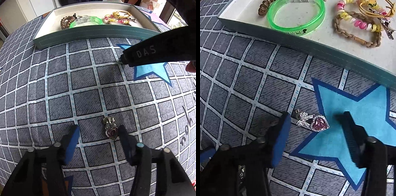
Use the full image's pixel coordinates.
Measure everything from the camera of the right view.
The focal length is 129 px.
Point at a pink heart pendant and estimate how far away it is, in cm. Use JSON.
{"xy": [314, 122], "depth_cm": 11.9}
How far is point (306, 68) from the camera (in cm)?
14.0
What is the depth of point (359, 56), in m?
0.135
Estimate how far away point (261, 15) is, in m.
0.151
